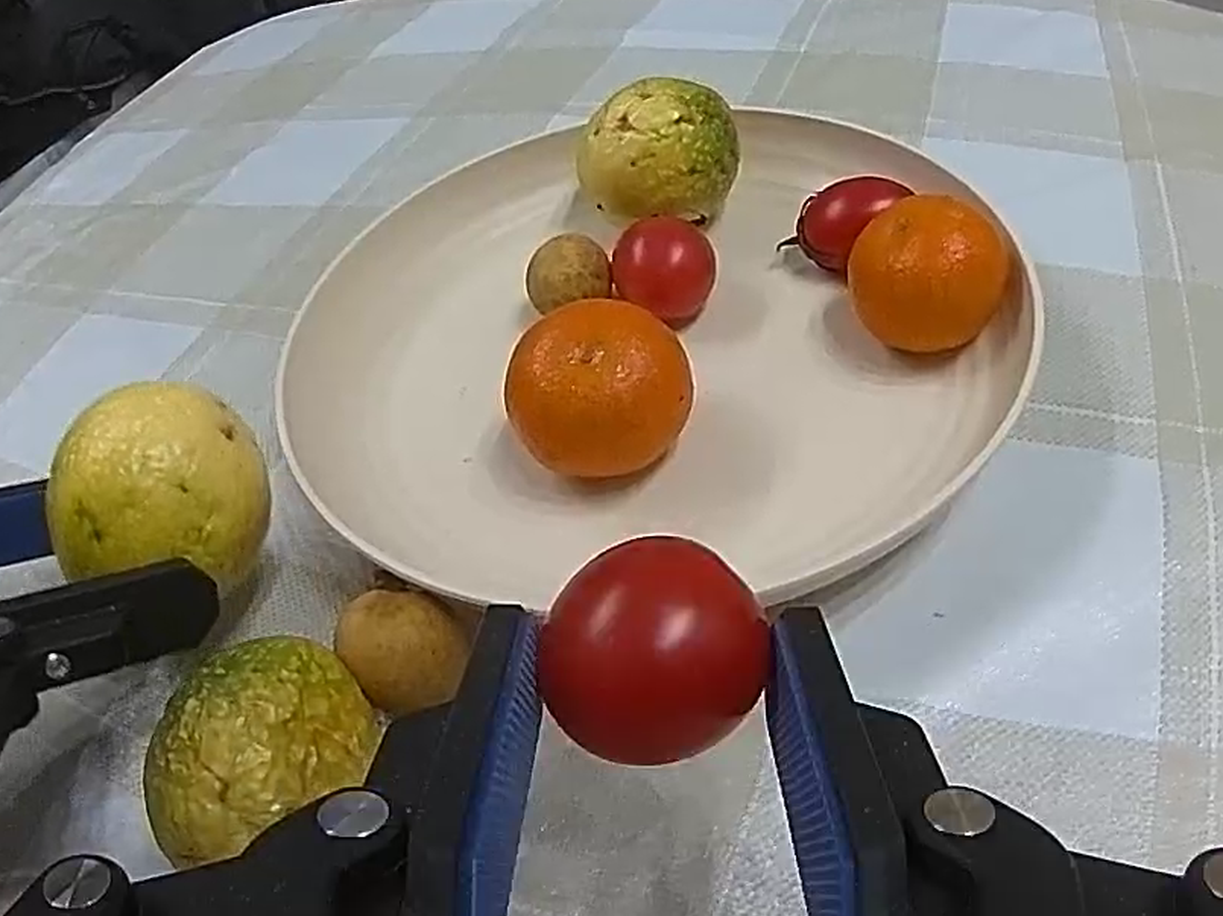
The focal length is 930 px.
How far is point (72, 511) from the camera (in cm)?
16.6
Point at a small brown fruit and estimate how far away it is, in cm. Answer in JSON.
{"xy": [568, 269], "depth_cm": 25.0}
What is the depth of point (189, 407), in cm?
18.1
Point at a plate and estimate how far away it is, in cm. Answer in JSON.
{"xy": [821, 447], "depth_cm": 22.1}
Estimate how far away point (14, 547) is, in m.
0.188
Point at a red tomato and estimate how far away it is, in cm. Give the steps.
Position in the image: (652, 646)
Opposite edges: (565, 732), (735, 576)
Size in the image = √((735 - 565)² + (732 - 576)²) = 231 px
True size ≈ 2.9 cm
Distance from the camera = focal length × true size / size in the image = 930 × 2.9 / 231 = 11.7 cm
